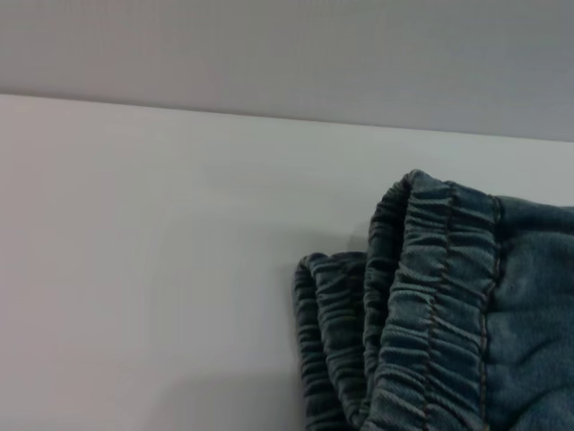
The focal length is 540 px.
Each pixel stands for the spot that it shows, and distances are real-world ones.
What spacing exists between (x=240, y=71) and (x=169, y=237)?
0.11 metres

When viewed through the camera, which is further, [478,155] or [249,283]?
[478,155]

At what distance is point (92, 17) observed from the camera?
29.3cm

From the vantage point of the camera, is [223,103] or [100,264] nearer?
[100,264]

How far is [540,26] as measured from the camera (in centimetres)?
30.2

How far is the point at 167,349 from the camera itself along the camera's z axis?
235mm

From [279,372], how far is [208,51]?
18.1 cm

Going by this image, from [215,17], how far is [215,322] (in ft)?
0.53

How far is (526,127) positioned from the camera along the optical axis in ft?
1.17

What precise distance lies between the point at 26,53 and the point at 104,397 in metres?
0.20

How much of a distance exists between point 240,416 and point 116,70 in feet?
0.68

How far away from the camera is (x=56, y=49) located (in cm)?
30.7

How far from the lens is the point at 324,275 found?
0.802 ft

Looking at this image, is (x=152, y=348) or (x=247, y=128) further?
(x=247, y=128)

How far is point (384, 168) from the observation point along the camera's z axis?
32.7 cm

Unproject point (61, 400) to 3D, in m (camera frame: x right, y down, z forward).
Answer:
(-0.086, 0.071, 0.216)

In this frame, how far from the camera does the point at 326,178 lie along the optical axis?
0.32 m

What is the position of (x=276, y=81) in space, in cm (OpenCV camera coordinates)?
(-0.2, -8.2, 32.5)

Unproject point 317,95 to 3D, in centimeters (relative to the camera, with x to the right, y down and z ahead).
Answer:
(2.3, -7.5, 33.4)

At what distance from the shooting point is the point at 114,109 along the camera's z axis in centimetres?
33.1
